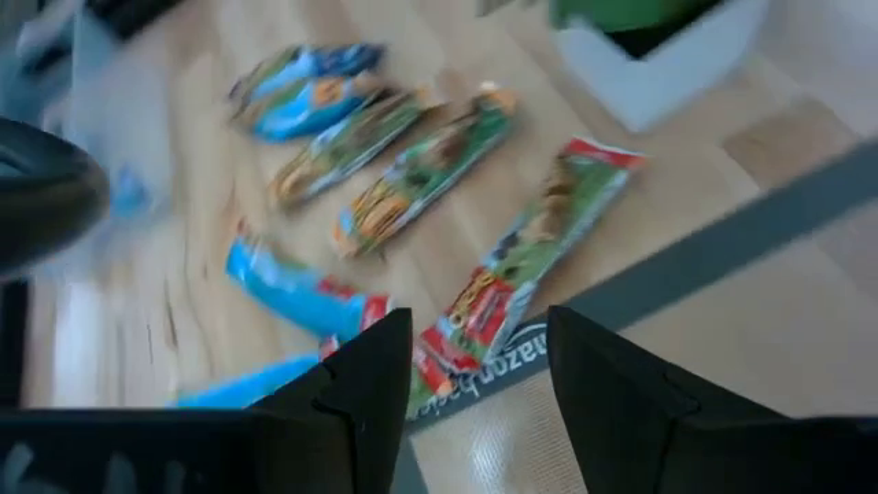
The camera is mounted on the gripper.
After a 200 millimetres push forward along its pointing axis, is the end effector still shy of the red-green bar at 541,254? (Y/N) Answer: N
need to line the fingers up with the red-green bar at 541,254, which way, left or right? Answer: right
